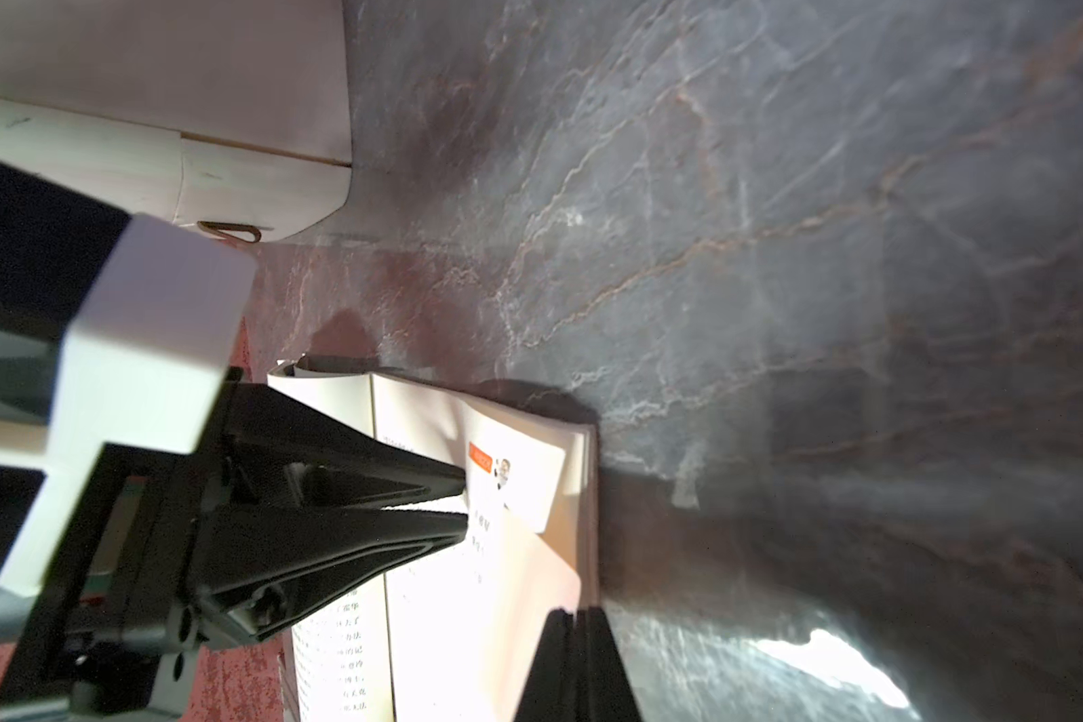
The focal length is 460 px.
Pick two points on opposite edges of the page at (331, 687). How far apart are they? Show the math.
Real size: about 6.2 cm
Endpoints: (297, 690), (391, 683)
Apparent size = sqrt((391 - 297)^2 + (690 - 683)^2) = 94 px
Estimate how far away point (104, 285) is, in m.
0.078
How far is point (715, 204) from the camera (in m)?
0.104
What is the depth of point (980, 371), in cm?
7.3
